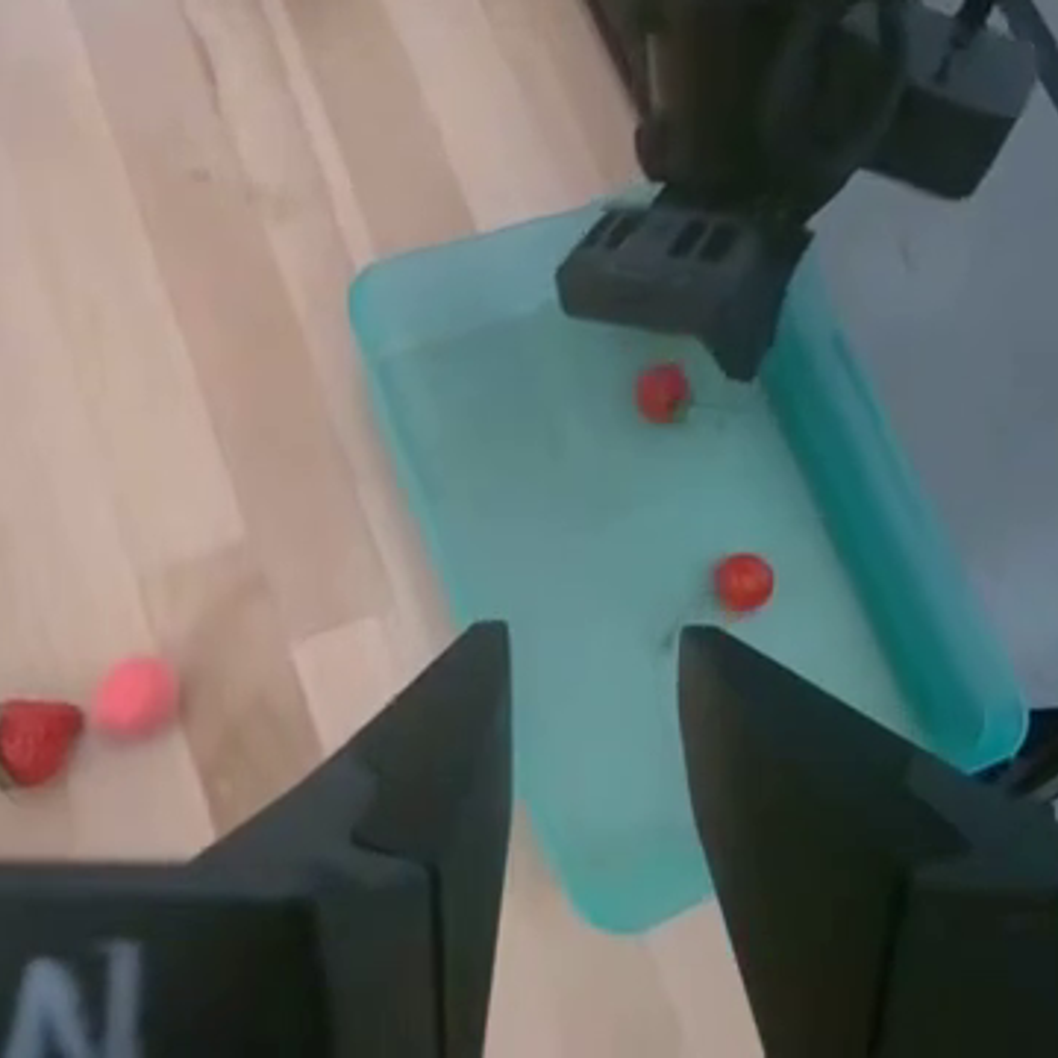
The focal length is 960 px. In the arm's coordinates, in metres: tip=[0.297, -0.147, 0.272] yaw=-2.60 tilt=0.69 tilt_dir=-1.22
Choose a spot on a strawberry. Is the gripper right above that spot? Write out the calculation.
Strawberry: pixel (24, 730)
Spot straight below the gripper: (403, 791)
Gap right in the picture ≈ -0.136 m
Gap up in the picture ≈ 0.018 m
Picture right, in the arm's axes = (cos(yaw), sin(yaw)) = (cos(-2.60), sin(-2.60)) = (-0.857, -0.516)
Picture up, in the arm's axes = (-sin(yaw), cos(yaw)) = (0.516, -0.857)
Move = gap right × picture right + gap up × picture up = -0.136 × (-0.857, -0.516) + 0.018 × (0.516, -0.857) = (0.126, 0.055) m
Goal = tip + move = (0.297, -0.147) + (0.126, 0.055) = (0.423, -0.092) m
Distance to move = √(0.126² + 0.055²) = 0.137 m
Lined up (within 0.02 m)? 0.137 ≥ 0.02, so no
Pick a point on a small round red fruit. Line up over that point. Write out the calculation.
Small round red fruit: pixel (742, 574)
Spot straight below the gripper: (403, 791)
Gap right in the picture ≈ 0.137 m
Gap up in the picture ≈ 0.089 m
Picture right, in the arm's axes = (cos(yaw), sin(yaw)) = (cos(-2.60), sin(-2.60)) = (-0.857, -0.516)
Picture up, in the arm's axes = (-sin(yaw), cos(yaw)) = (0.516, -0.857)
Move = gap right × picture right + gap up × picture up = 0.137 × (-0.857, -0.516) + 0.089 × (0.516, -0.857) = (-0.071, -0.147) m
Goal = tip + move = (0.297, -0.147) + (-0.071, -0.147) = (0.226, -0.294) m
Distance to move = √((-0.071)² + (-0.147)²) = 0.163 m
Lined up before the move (within 0.02 m)? 0.163 ≥ 0.02, so no
